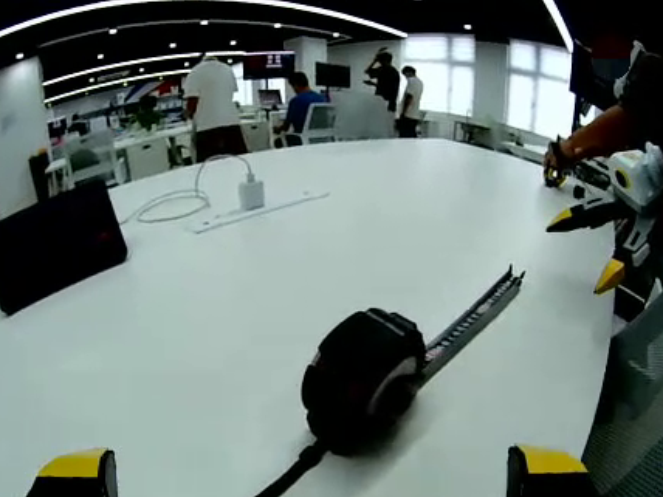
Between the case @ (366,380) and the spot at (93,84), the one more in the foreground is the case @ (366,380).
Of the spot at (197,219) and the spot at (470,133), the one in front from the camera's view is the spot at (197,219).
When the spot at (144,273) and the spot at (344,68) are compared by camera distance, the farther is the spot at (344,68).
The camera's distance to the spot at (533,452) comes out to 8 cm.
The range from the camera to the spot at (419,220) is 59 cm.
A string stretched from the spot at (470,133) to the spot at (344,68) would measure 238 cm.
